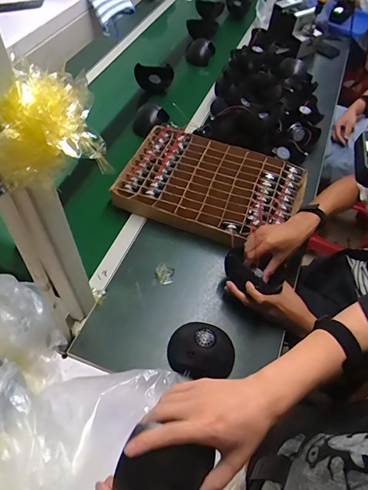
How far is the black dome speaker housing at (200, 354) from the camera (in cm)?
68.5
